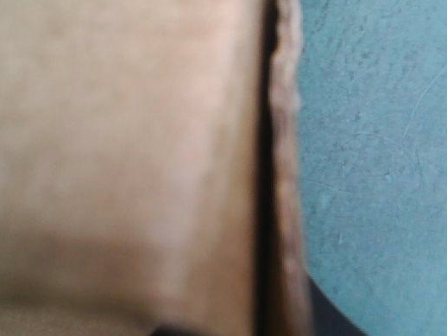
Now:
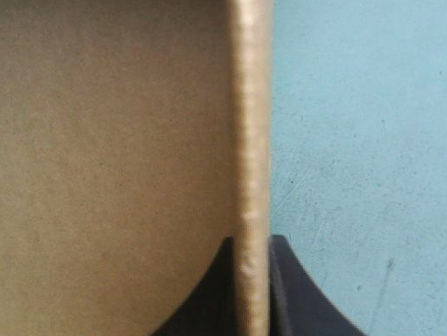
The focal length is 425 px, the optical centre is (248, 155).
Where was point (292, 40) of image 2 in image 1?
out of view
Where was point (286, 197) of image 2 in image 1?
out of view
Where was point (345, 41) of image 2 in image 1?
out of view
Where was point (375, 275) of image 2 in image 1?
out of view
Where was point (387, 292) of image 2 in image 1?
out of view
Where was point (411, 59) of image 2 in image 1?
out of view
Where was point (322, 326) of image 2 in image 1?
on the gripper
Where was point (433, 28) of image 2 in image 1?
out of view
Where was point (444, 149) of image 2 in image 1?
out of view
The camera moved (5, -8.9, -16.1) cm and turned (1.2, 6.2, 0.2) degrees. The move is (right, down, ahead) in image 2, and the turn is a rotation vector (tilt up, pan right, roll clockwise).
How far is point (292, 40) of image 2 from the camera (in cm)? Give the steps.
In image 1: out of view, so can't triangulate
Depth by eye ≈ 47.9 cm
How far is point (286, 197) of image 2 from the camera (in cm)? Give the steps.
In image 1: out of view, so can't triangulate
Depth by eye ≈ 42.3 cm
